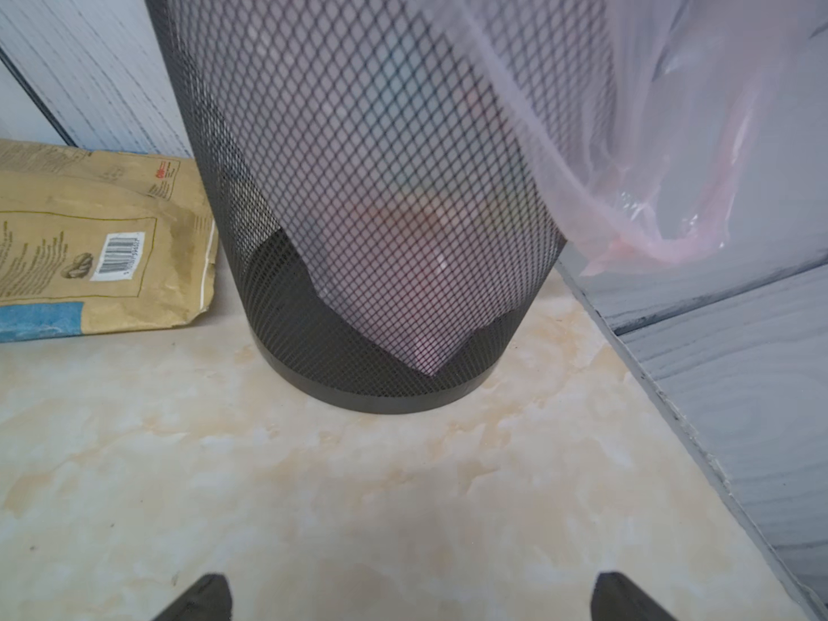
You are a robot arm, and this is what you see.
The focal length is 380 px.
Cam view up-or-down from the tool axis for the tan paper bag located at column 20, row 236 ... up
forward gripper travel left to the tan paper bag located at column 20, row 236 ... 6.5 in
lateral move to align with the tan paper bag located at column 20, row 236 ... 9.2 in left
